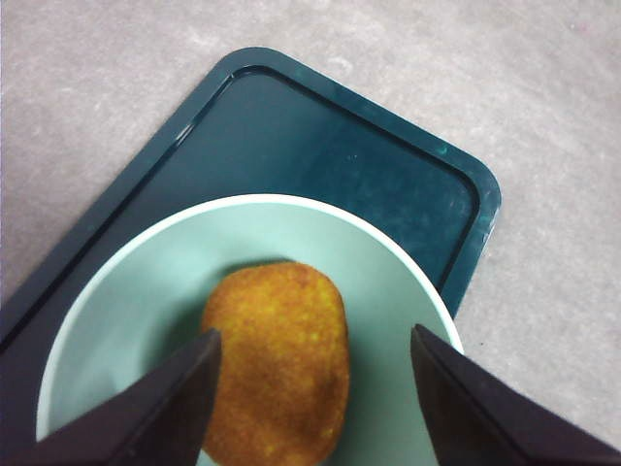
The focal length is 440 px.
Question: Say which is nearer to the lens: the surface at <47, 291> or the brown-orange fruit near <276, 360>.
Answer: The brown-orange fruit near <276, 360>

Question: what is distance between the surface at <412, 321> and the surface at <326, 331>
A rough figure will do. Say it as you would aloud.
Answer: Three centimetres

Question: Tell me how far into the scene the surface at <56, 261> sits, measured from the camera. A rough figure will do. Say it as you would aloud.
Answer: Nineteen centimetres

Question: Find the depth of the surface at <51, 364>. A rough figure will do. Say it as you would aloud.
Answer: Twelve centimetres

